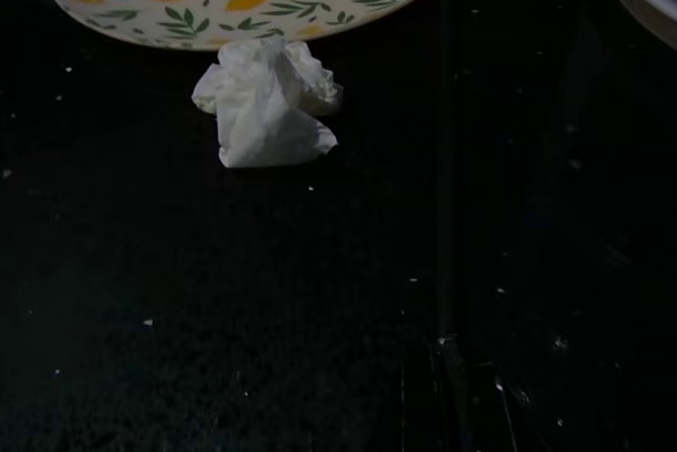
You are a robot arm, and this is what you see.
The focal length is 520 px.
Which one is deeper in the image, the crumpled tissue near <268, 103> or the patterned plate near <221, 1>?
The more distant is the patterned plate.
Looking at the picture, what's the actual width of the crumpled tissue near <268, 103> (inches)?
roughly 2.1 inches
